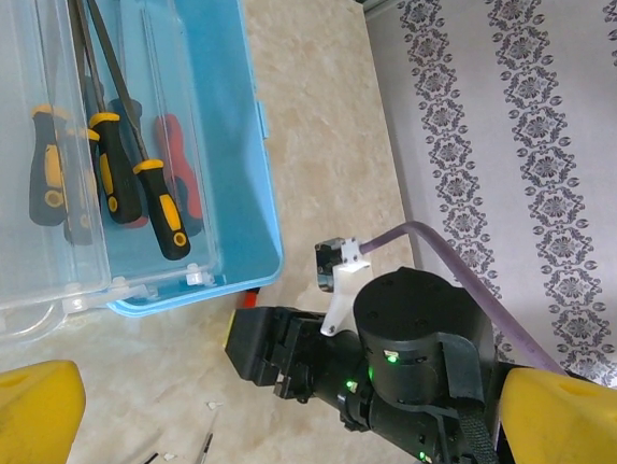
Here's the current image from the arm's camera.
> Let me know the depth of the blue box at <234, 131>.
36.1 centimetres from the camera.
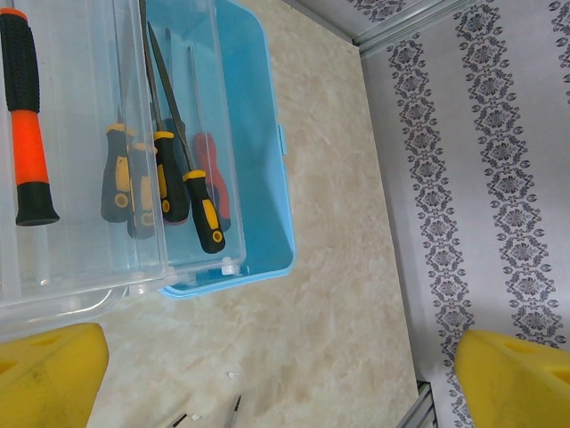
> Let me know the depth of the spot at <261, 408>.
37.4 centimetres from the camera.
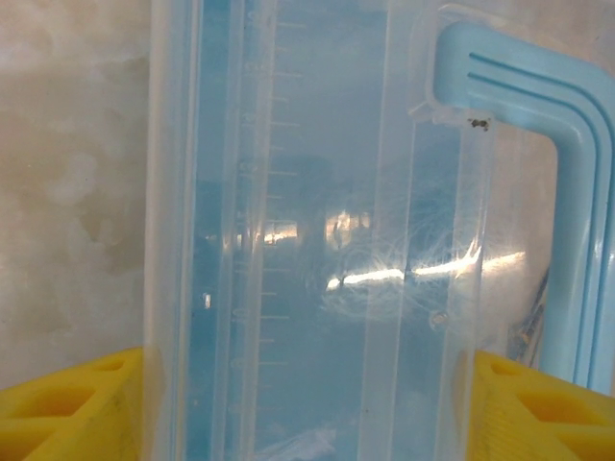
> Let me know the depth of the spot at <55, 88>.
16.7 centimetres from the camera.
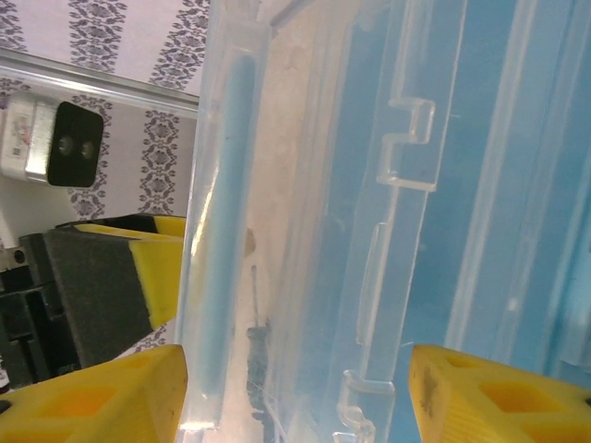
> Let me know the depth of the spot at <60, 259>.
14.2 centimetres from the camera.
